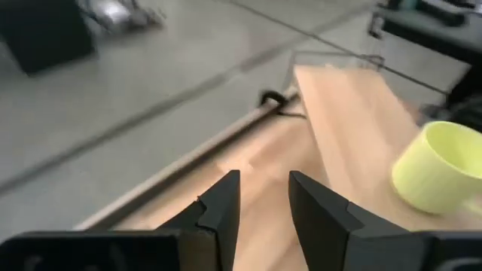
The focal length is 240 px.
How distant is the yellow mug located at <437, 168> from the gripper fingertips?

25.5 centimeters.

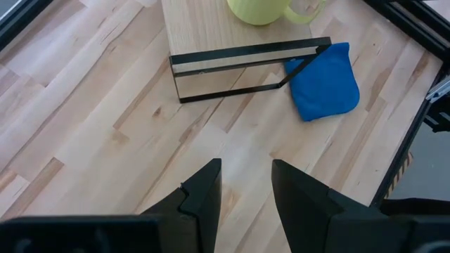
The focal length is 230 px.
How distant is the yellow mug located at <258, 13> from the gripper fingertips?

22.5 centimeters.

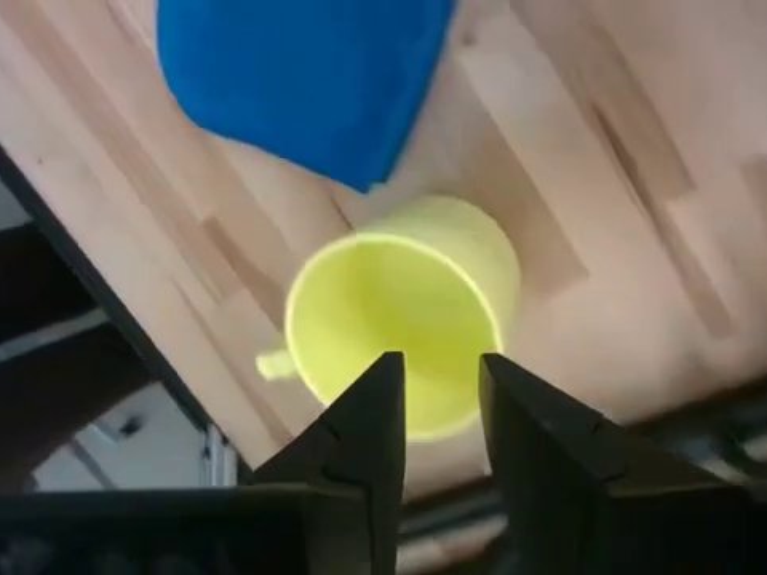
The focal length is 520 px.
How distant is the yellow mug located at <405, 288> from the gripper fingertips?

16.1 centimeters.

